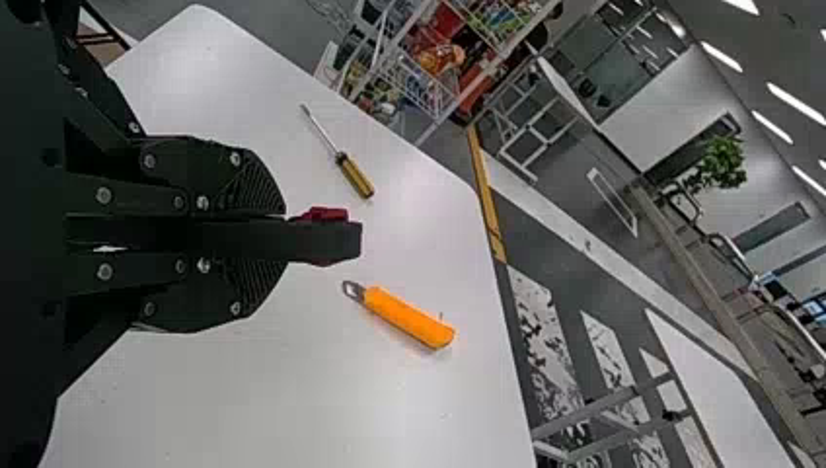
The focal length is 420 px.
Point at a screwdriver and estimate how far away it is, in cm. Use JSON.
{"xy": [353, 174], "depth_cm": 60.5}
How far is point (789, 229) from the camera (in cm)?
699.9
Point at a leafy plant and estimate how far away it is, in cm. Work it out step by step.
Position in the image: (717, 170)
Edges: (709, 142), (716, 186)
Size in the image = √((716 - 709)² + (186 - 142)²) = 45 px
Actual size ≈ 70.9 cm
Distance from the camera = focal length × actual size / size in the image = 420 × 70.9 / 45 = 661.7 cm
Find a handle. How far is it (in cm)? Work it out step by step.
Position in the image: (425, 328)
Edges: (364, 295), (449, 342)
Size in the image = √((449 - 364)² + (342 - 295)²) = 97 px
Actual size ≈ 11.7 cm
Distance from the camera = focal length × actual size / size in the image = 420 × 11.7 / 97 = 50.7 cm
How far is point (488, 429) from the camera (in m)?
0.486
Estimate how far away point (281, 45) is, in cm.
233.0
